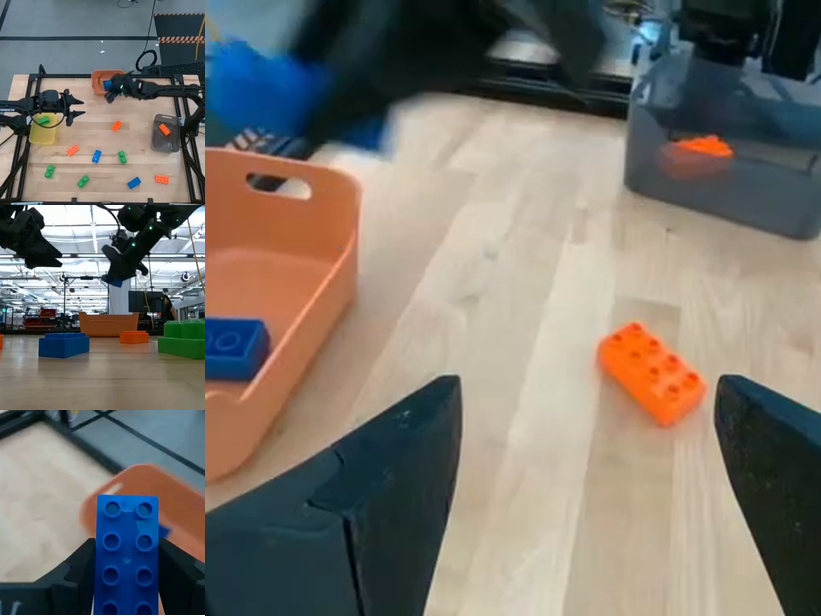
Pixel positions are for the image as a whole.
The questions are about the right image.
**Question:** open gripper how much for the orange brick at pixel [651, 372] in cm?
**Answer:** around 3.7 cm

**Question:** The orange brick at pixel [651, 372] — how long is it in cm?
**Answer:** around 6.8 cm

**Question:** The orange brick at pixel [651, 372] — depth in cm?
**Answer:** around 33.1 cm

